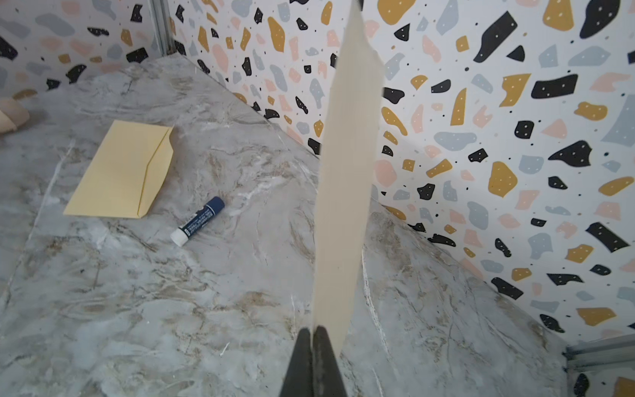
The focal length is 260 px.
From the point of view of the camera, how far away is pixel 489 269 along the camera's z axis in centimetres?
54.7

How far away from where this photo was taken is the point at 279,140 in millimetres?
621

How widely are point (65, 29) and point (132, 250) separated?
1.714ft

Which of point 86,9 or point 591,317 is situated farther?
point 86,9

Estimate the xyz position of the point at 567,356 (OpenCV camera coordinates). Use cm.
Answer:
(49.0, 28.9, 51.8)

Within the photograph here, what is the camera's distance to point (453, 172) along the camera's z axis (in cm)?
48.5

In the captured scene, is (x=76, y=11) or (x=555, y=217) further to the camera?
(x=76, y=11)

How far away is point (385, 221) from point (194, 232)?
1.246 ft

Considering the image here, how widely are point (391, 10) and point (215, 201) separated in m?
0.414

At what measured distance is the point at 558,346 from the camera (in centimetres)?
50.6

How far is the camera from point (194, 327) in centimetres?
36.3

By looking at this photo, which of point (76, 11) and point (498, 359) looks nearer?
point (498, 359)

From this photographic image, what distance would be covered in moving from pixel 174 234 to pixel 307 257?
22.5cm

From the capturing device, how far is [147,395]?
0.312 m

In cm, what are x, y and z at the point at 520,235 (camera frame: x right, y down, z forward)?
(36.8, 6.3, 47.5)

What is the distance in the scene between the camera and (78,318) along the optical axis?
334 mm

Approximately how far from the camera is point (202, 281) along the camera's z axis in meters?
0.399
